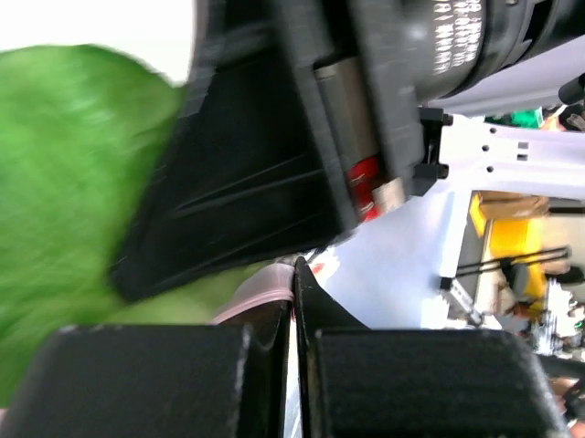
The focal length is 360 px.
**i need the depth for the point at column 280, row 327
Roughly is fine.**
8 cm.

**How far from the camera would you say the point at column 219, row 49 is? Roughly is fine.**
9 cm.

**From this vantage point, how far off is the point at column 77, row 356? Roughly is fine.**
3 cm.

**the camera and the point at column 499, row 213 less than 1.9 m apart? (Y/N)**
N.

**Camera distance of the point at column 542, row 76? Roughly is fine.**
55 cm.

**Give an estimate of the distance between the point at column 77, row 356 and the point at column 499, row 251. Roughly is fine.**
461 cm.

